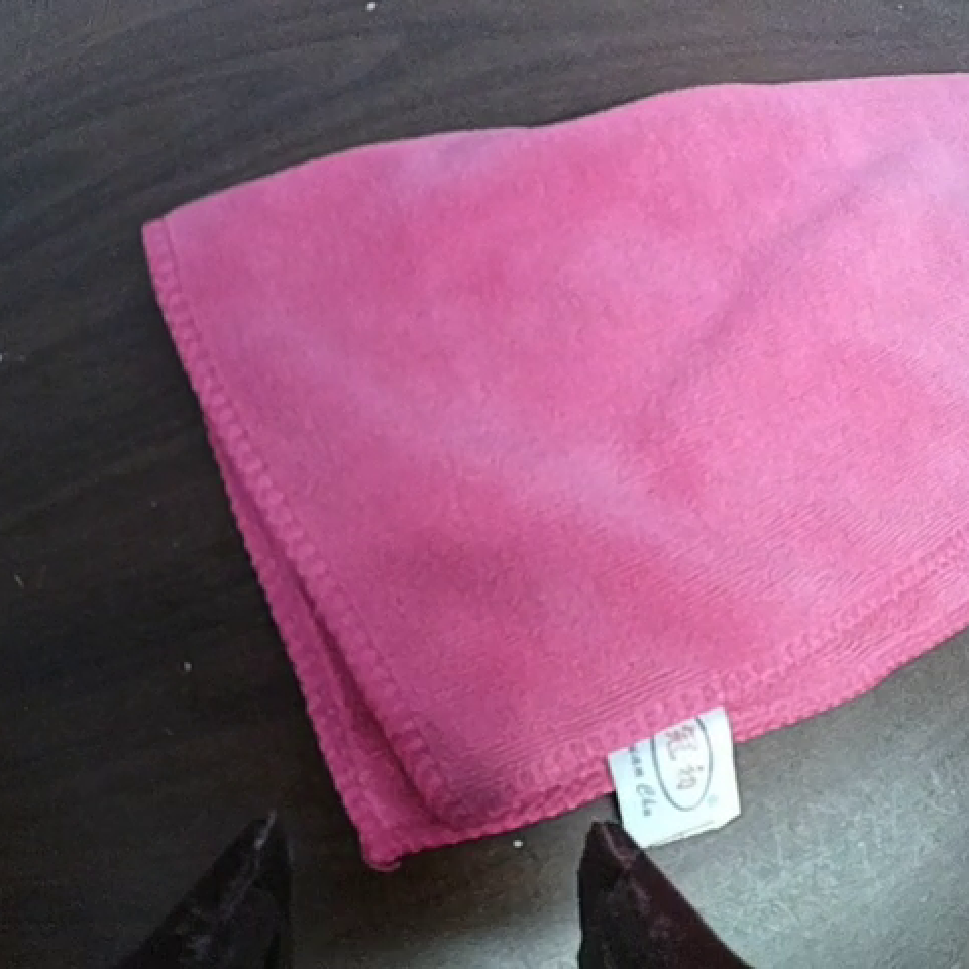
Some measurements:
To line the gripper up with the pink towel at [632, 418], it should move 4 centimeters to the right and 5 centimeters up.
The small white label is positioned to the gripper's right.
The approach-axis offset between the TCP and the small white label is 3 centimeters.
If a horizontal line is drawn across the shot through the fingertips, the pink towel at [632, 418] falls above it.
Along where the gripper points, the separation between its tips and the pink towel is 7 centimeters.
